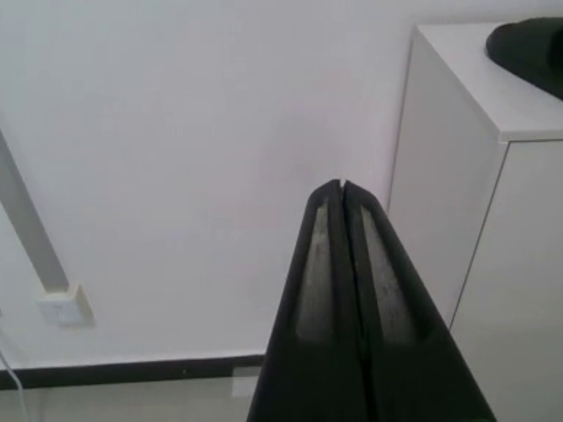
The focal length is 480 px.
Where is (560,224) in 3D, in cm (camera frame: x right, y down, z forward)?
(25.2, 1.2, 41.5)

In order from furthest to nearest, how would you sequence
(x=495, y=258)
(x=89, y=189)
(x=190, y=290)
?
1. (x=190, y=290)
2. (x=89, y=189)
3. (x=495, y=258)

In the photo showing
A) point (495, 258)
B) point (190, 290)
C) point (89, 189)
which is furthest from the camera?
point (190, 290)

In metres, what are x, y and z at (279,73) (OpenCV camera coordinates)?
(-0.004, -0.174, 0.601)

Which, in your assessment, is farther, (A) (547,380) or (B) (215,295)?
(B) (215,295)

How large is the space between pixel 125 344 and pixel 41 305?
177 millimetres

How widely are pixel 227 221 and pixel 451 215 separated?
1.200 feet

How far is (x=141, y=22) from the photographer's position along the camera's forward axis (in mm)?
557

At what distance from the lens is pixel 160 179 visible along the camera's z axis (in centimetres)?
68.2

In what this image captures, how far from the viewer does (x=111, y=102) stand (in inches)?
24.07

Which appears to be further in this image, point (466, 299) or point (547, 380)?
point (547, 380)

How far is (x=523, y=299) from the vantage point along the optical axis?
18.97 inches

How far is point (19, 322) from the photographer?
2.778 feet

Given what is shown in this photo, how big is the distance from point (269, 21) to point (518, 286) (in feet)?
1.336

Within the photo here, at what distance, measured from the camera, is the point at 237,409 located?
92.3 cm

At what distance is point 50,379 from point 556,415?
90.3 cm

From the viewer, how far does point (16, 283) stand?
79.0 cm

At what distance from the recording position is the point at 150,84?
0.600 meters

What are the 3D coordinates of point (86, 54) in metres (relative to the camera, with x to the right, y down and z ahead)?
(-0.234, -0.188, 0.575)

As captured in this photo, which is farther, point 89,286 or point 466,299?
point 89,286

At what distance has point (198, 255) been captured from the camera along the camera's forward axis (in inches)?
30.46

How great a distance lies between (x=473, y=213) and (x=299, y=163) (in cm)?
30.8

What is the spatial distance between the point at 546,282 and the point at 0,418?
98.7 cm
